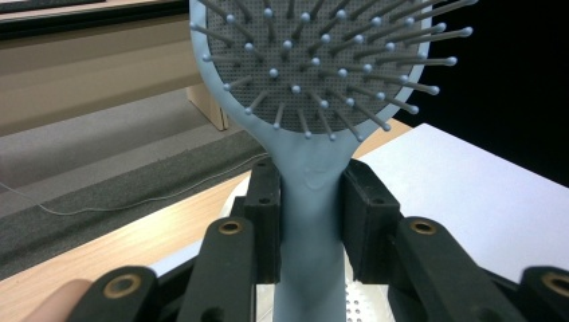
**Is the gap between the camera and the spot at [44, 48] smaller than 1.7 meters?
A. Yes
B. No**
A

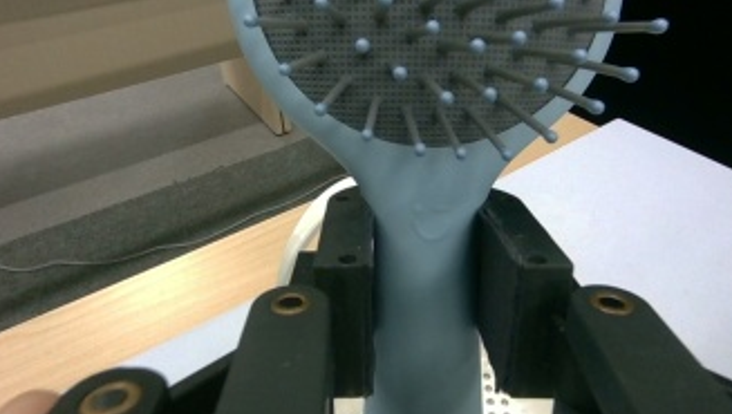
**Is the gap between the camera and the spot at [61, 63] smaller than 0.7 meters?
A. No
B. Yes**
A

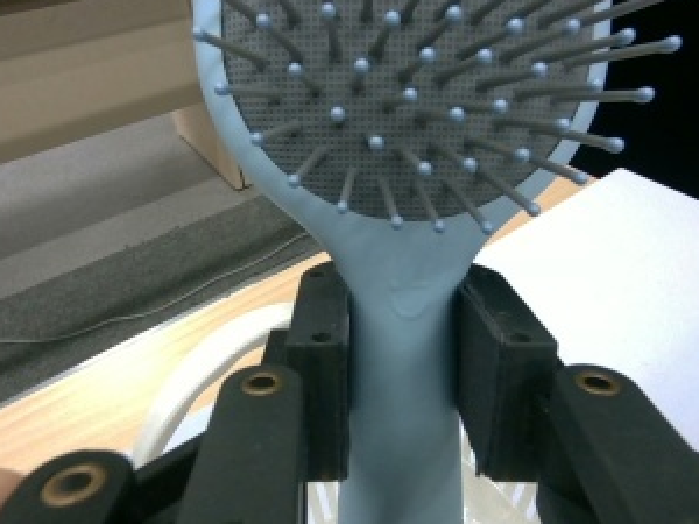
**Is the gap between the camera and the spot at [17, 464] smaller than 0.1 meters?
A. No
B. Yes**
A

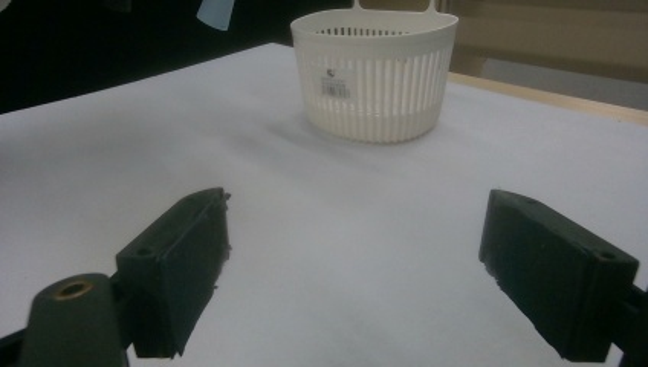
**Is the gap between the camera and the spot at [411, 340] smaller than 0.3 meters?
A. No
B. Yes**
B

